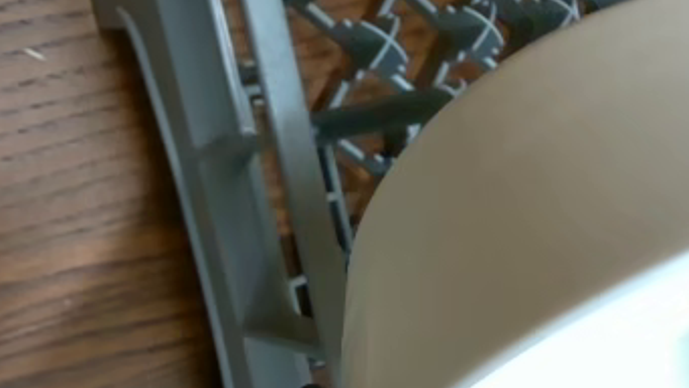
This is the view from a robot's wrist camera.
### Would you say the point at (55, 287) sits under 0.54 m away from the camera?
Yes

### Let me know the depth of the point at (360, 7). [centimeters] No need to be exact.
~27 cm

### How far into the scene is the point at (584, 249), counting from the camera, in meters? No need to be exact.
~0.06 m

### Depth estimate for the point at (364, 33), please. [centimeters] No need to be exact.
~25 cm

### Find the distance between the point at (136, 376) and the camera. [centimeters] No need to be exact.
~23 cm

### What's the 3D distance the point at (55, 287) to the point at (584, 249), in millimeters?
~194 mm

